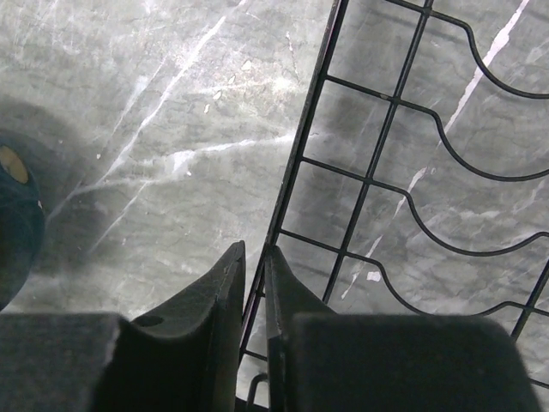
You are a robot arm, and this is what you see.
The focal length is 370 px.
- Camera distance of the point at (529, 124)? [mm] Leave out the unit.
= 175
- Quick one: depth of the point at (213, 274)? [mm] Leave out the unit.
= 107
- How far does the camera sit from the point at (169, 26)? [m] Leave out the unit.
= 0.182
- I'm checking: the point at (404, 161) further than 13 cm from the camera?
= Yes.
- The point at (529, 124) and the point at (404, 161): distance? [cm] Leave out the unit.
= 5.9
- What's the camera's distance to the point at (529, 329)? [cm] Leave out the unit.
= 20.0
